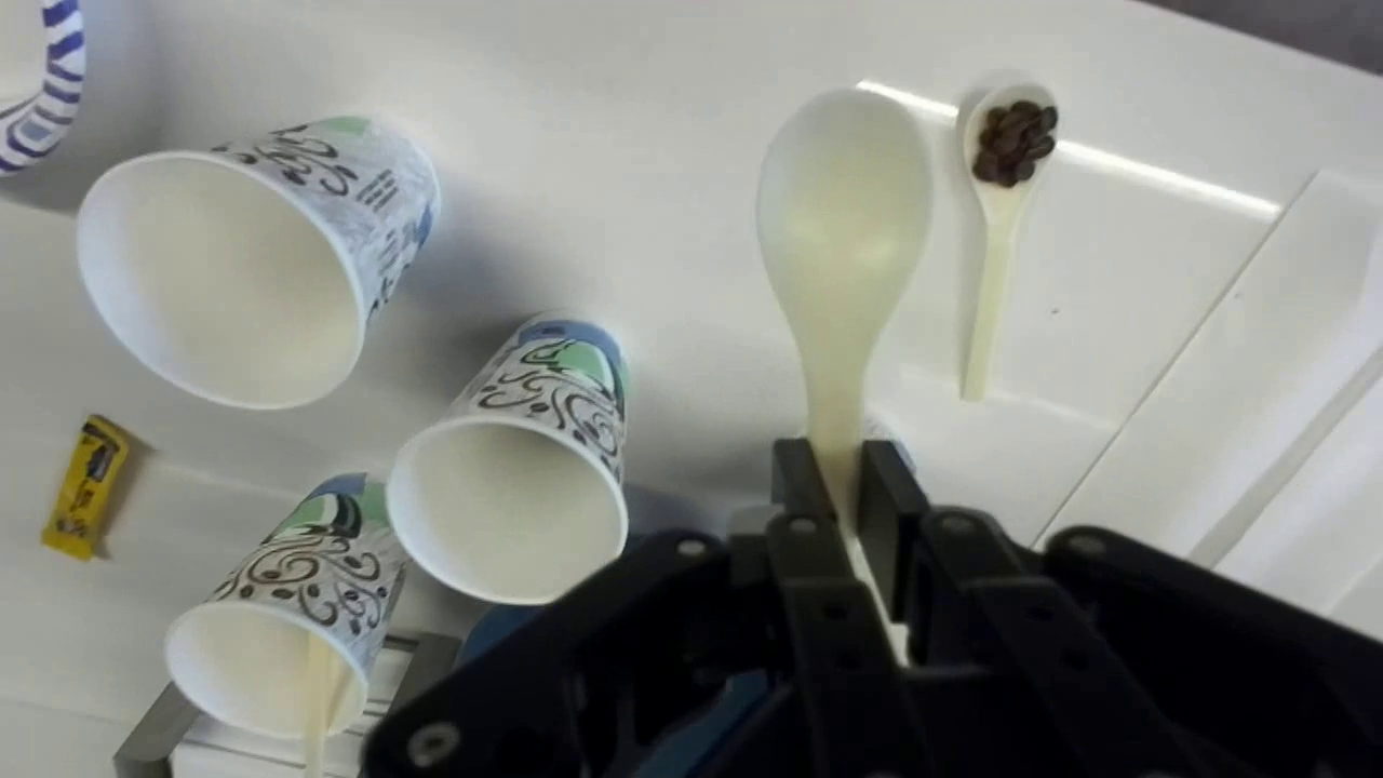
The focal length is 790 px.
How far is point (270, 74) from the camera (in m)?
0.326
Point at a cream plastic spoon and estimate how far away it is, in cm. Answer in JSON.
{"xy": [847, 176], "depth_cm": 17.1}
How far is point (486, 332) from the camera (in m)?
0.384
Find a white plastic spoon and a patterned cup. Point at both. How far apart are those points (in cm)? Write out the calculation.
White plastic spoon: pixel (1001, 201), depth: about 32.6 cm
Patterned cup: pixel (314, 585), depth: about 34.2 cm
Gap in the image plane: about 33.2 cm
Depth gap = 34.2 - 32.6 = 1.6 cm
Distance = sqrt(gap in the image plane^2 + depth gap^2) = sqrt(33.2^2 + 1.6^2) = 33.2 cm
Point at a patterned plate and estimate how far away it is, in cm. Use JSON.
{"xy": [36, 120], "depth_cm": 30.6}
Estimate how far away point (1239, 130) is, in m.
0.309
